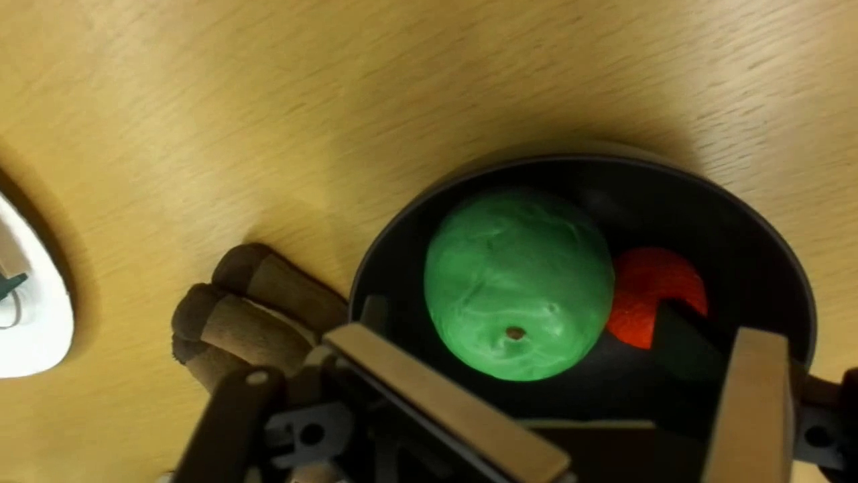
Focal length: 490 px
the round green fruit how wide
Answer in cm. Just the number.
7.2
